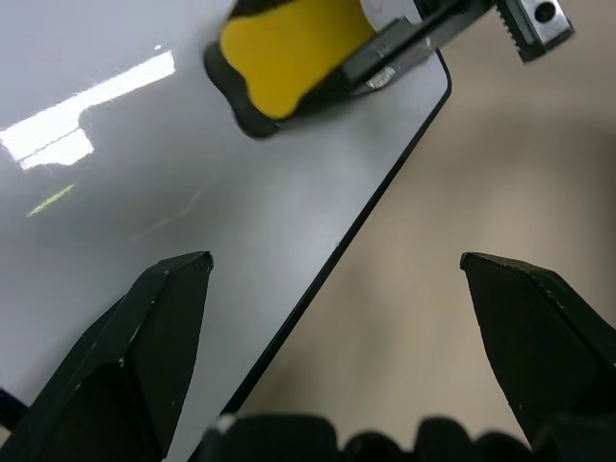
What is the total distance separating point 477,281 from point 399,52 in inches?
3.40

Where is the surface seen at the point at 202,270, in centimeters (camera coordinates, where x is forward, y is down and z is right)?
(9.6, 1.0, -2.7)

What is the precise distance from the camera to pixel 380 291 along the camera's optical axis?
16.1 cm

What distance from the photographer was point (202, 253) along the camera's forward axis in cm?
10.0

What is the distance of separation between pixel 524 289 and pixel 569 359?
0.016 meters

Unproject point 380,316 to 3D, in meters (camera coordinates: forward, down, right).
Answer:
(0.155, 0.034, 0.030)

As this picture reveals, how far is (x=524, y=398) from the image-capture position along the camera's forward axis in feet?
0.252

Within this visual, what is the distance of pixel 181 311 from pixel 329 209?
99mm

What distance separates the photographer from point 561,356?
0.216 feet

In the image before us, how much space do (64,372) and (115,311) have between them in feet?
0.040

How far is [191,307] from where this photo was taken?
86 millimetres

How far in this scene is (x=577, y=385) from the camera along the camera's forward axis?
0.062 m

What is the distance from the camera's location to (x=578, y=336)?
2.48 inches

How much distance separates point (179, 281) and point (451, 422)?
0.057m

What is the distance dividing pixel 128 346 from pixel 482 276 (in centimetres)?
8.2

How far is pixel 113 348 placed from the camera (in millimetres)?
59

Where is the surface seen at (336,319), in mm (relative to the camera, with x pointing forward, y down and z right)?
(150, 34, 11)

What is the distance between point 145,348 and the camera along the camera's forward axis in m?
0.063
